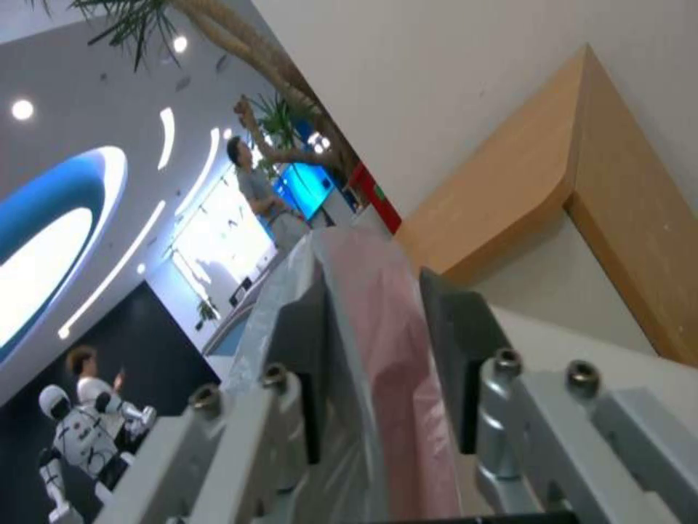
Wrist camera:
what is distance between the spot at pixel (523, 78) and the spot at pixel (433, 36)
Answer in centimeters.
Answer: about 17 cm
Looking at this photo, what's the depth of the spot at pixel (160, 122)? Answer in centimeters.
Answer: about 428 cm
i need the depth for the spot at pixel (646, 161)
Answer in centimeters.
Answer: about 47 cm
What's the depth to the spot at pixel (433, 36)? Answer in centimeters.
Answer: about 65 cm
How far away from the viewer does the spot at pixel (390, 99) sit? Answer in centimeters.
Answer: about 74 cm
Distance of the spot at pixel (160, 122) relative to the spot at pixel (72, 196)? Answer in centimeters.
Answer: about 113 cm
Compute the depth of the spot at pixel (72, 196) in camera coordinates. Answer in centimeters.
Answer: about 379 cm
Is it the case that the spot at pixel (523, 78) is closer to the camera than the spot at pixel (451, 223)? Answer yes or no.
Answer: no
